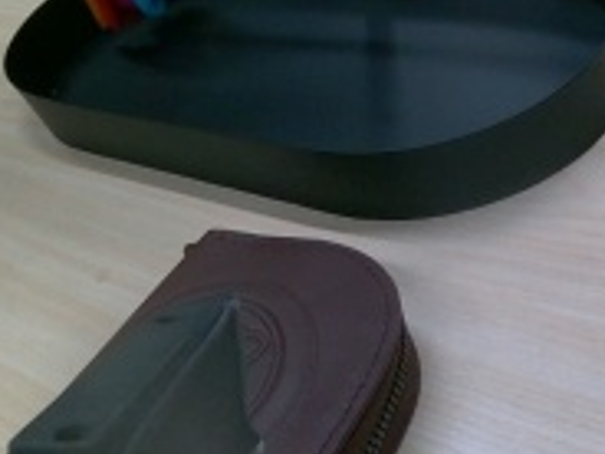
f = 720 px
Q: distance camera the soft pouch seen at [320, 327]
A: About 18.3 cm
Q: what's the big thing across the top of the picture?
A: it's a dark tray with rounded ends and a raised rim.
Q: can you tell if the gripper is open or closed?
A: can't tell, not enough of it is in view
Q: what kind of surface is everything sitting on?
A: a light wood-look tabletop
